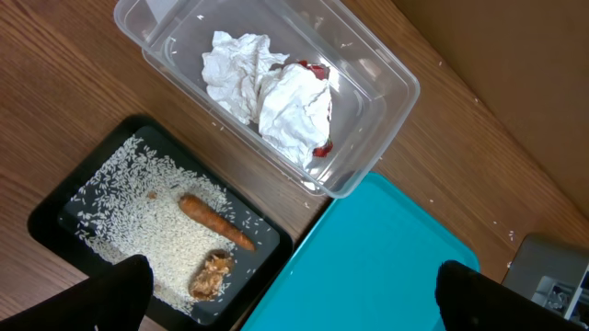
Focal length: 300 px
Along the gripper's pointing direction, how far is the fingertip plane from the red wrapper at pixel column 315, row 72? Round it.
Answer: about 14 inches
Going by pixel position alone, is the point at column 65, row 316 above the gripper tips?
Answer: no
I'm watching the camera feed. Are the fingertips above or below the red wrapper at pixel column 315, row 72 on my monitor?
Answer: below
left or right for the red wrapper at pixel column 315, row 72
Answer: right
